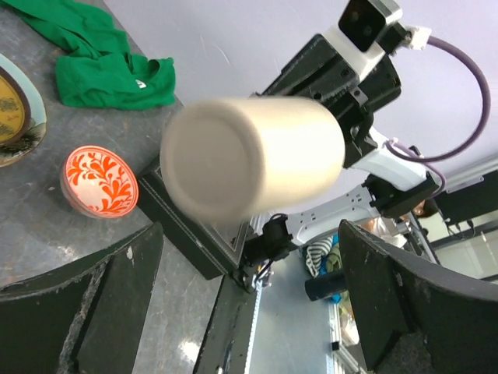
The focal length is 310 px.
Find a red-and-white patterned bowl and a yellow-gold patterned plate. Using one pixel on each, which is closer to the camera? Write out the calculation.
Red-and-white patterned bowl: pixel (99, 185), depth ≈ 47.9 cm
Yellow-gold patterned plate: pixel (14, 105), depth ≈ 40.4 cm
Depths: 40.4 < 47.9
Answer: yellow-gold patterned plate
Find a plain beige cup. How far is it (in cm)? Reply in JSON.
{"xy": [241, 159], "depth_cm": 17.6}
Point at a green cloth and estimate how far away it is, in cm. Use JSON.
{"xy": [99, 73], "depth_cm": 55.9}
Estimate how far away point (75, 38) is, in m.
0.553
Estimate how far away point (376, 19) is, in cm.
26.6
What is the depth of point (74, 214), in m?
0.441
